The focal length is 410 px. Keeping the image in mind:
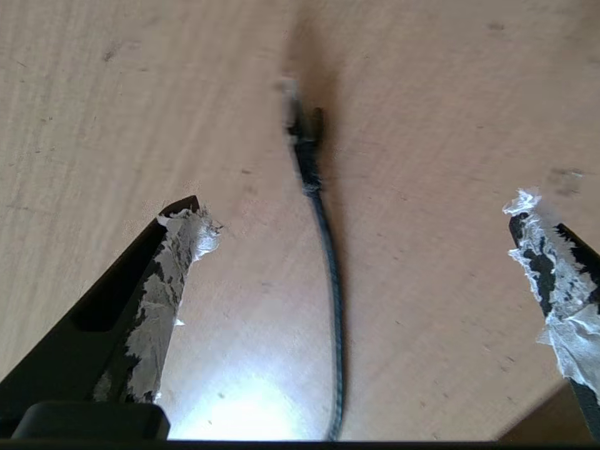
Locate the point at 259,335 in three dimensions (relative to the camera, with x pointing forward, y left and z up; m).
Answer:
(0.206, 0.020, -0.056)

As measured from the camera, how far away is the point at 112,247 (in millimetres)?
197

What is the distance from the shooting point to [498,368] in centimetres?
19.0

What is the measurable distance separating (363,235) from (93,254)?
0.428ft

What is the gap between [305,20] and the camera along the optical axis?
0.465 ft

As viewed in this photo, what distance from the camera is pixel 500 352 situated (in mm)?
186

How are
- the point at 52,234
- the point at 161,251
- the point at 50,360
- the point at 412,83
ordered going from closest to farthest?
the point at 50,360 < the point at 161,251 < the point at 412,83 < the point at 52,234

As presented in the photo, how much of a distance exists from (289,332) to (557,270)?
13.4 cm

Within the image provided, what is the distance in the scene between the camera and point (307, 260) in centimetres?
18.3

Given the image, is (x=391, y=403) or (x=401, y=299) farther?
(x=391, y=403)

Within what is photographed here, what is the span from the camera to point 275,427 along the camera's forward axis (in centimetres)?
23.3

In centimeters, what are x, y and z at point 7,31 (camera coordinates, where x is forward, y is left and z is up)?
(16.1, 11.2, 7.4)

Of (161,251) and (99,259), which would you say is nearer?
(161,251)

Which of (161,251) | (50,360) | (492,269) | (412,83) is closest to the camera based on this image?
(50,360)

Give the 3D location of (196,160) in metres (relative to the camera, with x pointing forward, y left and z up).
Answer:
(0.171, 0.043, 0.026)

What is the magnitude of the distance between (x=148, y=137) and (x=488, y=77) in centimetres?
13.3

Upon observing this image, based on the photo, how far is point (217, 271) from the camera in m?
0.194

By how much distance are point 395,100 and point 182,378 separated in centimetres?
18.4

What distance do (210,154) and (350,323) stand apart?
10.0 cm

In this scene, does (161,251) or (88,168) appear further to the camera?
(88,168)

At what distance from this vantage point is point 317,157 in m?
0.160

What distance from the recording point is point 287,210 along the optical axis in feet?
0.571

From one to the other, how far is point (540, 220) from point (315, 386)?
0.153m
